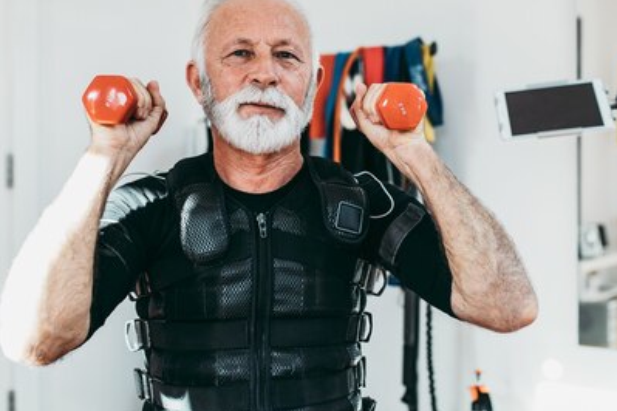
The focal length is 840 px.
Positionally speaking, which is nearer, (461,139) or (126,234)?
(126,234)

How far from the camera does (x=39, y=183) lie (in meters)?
2.97

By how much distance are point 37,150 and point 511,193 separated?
1.62 m

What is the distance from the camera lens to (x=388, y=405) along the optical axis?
312cm

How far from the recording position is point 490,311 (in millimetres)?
1468

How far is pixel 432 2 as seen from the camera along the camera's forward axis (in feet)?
9.71

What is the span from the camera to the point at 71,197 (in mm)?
1396

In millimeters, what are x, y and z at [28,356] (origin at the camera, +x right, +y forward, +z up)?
(-446, 1368, -240)

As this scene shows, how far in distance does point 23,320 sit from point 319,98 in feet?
6.02

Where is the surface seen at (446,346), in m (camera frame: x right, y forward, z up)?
(0.48, 2.94, -0.50)

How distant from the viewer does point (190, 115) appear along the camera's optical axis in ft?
11.5

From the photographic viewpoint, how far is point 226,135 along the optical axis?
1629 mm

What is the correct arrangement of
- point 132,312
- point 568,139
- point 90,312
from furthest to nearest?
point 132,312
point 568,139
point 90,312

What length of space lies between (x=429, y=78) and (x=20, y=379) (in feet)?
5.62

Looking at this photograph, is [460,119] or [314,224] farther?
[460,119]

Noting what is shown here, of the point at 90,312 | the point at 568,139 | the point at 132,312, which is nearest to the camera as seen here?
the point at 90,312

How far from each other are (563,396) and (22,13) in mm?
2201

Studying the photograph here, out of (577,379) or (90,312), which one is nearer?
(90,312)

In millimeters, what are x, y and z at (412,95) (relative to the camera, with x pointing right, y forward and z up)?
(183, 1473, 195)

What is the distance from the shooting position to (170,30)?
341 cm

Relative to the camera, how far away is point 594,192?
2.62 m

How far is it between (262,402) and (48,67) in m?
1.94

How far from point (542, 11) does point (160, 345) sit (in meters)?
1.77
